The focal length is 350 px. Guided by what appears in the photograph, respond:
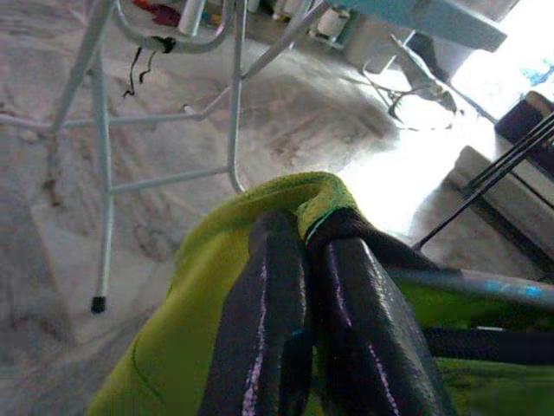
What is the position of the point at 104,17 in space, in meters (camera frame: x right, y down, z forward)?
(-0.258, -0.278, 0.509)

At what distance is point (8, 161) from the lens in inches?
33.88

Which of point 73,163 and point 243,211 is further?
point 73,163

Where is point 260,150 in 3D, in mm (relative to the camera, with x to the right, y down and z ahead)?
(-76, -218, 1342)

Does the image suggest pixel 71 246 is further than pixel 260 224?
Yes

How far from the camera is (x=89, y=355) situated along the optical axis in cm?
67.8

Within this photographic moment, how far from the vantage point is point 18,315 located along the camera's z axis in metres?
0.672

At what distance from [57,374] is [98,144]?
1.458ft

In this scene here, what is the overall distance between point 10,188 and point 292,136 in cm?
100.9

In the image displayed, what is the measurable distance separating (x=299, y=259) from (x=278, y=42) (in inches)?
32.32

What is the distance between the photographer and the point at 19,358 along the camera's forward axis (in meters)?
0.630

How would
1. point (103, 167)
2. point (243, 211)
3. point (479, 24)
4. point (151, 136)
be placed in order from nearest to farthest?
point (243, 211), point (479, 24), point (103, 167), point (151, 136)

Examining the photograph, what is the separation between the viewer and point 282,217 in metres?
0.079

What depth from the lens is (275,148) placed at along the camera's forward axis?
1391 millimetres

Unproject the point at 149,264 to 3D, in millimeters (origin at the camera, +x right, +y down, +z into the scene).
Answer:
(-318, 140, 850)

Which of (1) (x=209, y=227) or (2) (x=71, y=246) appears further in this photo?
(2) (x=71, y=246)

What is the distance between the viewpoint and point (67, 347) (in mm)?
672

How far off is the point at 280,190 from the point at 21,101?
1186mm

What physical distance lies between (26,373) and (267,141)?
103.7 cm

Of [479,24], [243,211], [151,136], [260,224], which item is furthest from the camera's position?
[151,136]

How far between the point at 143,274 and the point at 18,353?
26.9 centimetres

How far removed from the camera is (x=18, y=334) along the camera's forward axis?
65.2 cm

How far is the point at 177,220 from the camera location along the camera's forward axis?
3.153ft
